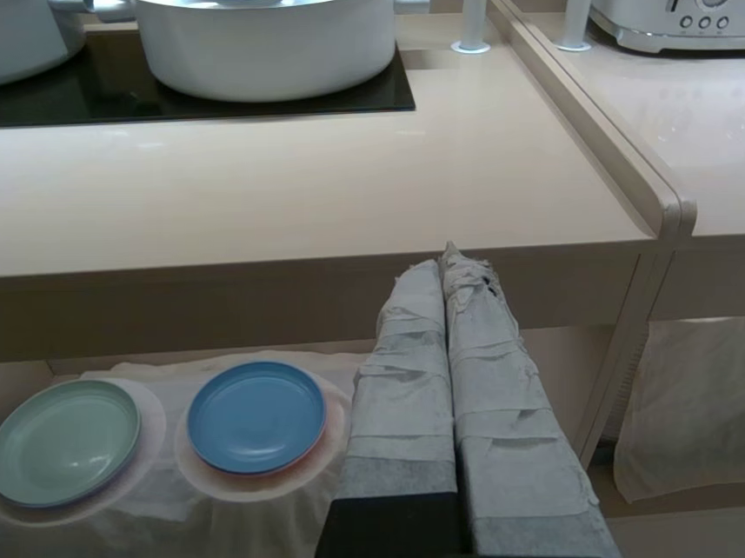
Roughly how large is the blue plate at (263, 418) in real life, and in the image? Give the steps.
Physical size ≈ 19.2 cm
Endpoints: (188, 418), (324, 418)
Size in pixels = 324 − 188 = 136 px
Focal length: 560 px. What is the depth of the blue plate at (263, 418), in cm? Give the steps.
Distance from the camera = focal length × physical size / size in pixels = 560 × 19.2 / 136 = 79.1 cm
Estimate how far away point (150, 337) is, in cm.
46.3
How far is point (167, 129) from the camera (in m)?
0.595
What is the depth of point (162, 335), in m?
0.463
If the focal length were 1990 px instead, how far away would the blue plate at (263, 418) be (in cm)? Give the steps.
Distance from the camera = focal length × physical size / size in pixels = 1990 × 19.2 / 136 = 280.9 cm
